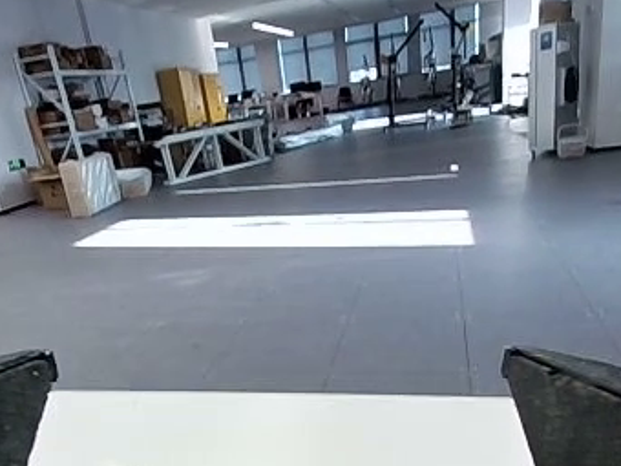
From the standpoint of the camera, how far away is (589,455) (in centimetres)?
7.2

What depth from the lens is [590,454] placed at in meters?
0.072

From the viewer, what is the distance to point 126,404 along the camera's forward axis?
49.7 cm

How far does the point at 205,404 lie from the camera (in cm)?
48.1

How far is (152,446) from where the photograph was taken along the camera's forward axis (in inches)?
16.73

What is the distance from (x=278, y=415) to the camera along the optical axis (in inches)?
17.75

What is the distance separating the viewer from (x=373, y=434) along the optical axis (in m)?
0.412

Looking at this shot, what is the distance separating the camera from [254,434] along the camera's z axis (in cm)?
42.8
